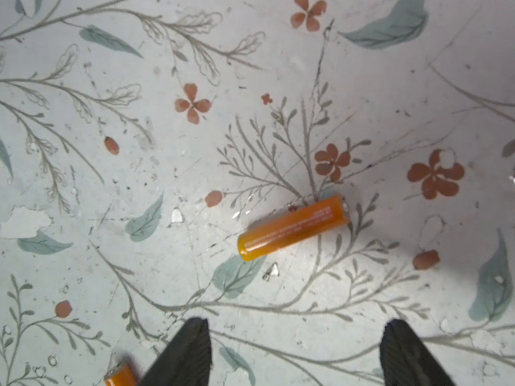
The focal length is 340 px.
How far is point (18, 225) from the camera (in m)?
0.164
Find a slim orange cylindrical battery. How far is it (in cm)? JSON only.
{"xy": [322, 216], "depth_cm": 11.9}
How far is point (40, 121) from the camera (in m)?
0.152
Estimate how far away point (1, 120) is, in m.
0.157
